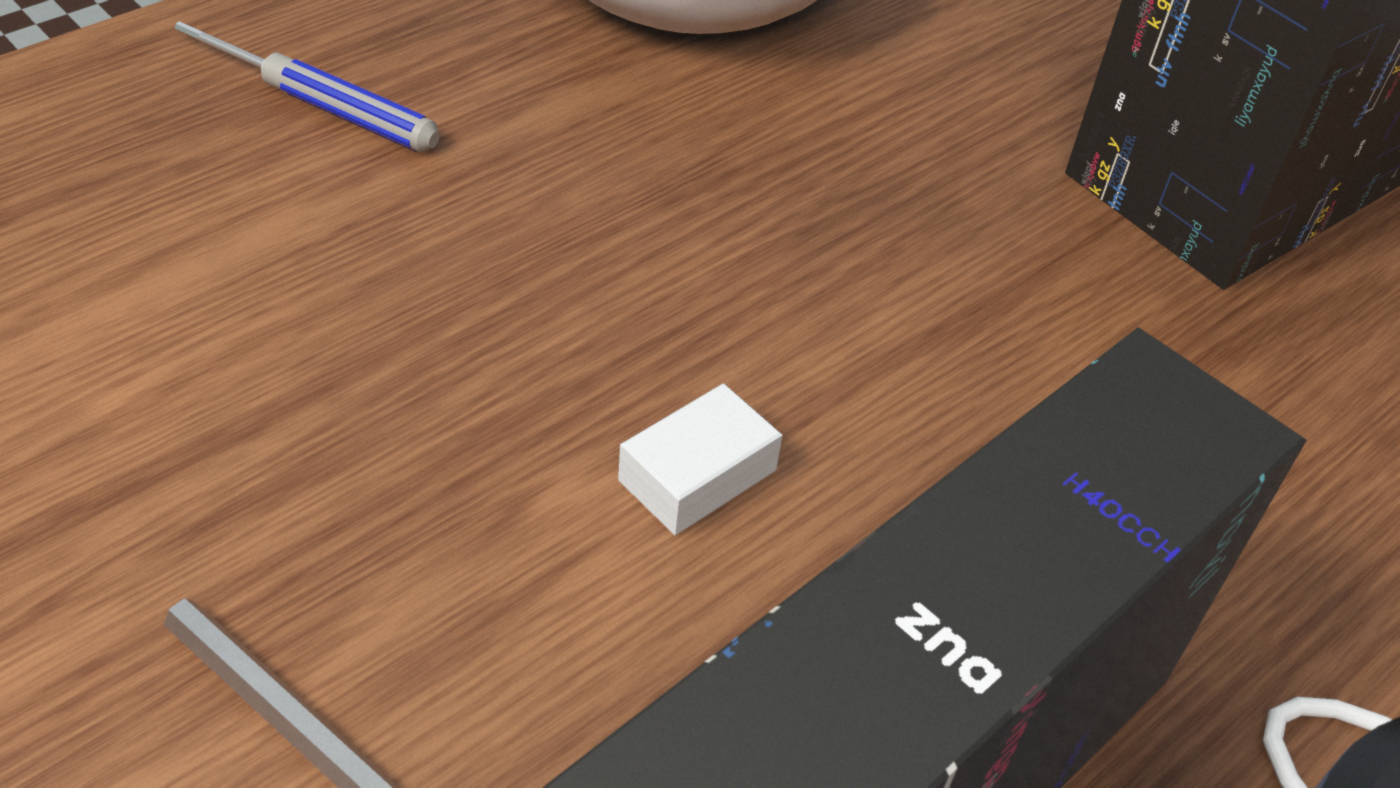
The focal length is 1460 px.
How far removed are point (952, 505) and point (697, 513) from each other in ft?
0.352

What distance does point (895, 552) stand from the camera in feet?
0.794

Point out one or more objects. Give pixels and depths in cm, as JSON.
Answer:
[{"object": "block", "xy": [699, 458], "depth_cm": 34.5}]

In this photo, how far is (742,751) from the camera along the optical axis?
0.705 feet

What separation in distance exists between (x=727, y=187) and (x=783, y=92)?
0.053 metres

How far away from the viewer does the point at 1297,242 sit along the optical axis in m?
0.435

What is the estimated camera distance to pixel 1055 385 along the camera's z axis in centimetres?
39.1

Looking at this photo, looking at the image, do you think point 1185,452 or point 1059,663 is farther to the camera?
point 1185,452

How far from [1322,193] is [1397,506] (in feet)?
0.328

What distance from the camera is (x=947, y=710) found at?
0.222 meters

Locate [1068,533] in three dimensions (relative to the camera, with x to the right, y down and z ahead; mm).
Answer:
(62, 24, 248)

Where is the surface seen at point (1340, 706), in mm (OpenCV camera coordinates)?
(142, 69, 324)

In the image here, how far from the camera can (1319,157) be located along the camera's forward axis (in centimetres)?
40.2

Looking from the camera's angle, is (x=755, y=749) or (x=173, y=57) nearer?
(x=755, y=749)

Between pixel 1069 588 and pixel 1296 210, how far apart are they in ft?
0.738

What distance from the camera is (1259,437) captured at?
0.266 metres

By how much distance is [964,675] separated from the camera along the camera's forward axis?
0.744ft

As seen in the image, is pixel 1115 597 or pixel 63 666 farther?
pixel 63 666
